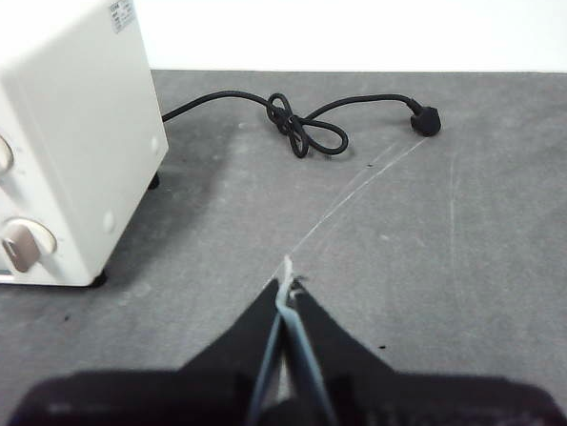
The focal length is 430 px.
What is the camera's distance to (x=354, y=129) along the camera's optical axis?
573 millimetres

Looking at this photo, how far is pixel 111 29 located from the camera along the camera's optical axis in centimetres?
34.2

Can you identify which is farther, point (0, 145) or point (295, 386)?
point (0, 145)

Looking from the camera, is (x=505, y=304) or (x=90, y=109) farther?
(x=505, y=304)

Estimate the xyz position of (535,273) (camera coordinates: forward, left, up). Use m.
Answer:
(0.369, -0.215, -0.052)

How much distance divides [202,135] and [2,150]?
12.84 inches

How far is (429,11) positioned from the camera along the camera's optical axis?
64.7cm

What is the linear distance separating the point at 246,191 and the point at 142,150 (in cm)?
11.8

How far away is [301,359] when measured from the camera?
92 mm

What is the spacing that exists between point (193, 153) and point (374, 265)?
27.5 centimetres

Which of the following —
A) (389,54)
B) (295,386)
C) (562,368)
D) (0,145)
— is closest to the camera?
(295,386)

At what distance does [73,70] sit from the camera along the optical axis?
294mm

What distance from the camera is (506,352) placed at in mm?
313

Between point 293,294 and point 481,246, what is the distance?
332 millimetres

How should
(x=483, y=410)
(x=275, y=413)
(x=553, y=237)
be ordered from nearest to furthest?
(x=483, y=410) < (x=275, y=413) < (x=553, y=237)

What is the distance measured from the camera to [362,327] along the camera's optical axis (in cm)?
33.3

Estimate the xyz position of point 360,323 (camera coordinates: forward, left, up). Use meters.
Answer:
(0.336, -0.060, -0.086)

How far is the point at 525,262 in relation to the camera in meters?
0.379

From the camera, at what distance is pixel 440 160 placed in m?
0.509

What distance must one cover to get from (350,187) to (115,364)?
0.943 ft

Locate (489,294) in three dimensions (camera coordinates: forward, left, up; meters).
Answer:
(0.353, -0.168, -0.067)
